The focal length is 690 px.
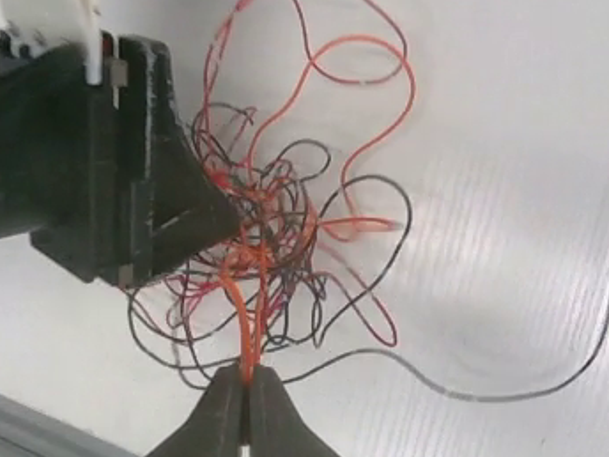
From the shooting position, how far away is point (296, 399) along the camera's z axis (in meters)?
0.365

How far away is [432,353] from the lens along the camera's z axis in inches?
13.63

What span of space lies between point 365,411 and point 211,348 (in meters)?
0.091

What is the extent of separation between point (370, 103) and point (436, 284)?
9.6 cm

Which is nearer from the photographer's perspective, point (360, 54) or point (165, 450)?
point (165, 450)

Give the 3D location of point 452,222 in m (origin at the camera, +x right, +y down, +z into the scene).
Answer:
(0.072, -0.003, 0.346)

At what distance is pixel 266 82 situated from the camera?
0.375m

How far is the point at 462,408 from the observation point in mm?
342

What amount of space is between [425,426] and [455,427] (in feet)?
0.048

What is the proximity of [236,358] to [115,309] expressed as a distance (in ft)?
0.260

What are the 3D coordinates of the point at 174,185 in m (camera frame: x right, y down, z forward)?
(-0.056, -0.019, 0.303)

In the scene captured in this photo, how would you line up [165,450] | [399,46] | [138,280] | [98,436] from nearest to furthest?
[165,450] → [138,280] → [399,46] → [98,436]

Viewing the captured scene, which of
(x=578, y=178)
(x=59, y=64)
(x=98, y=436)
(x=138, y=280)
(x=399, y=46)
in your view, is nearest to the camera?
(x=59, y=64)

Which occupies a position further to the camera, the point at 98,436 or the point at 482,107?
the point at 98,436

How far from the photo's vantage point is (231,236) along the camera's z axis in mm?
342

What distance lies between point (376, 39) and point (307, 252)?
110 mm

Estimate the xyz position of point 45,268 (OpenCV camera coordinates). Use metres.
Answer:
(-0.156, 0.023, 0.411)

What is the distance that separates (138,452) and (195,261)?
11.9 cm

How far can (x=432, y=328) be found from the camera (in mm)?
347

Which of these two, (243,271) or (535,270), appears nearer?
(535,270)

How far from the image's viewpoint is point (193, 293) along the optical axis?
382 millimetres

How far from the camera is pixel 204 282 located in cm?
37.9

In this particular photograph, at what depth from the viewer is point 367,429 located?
0.354m
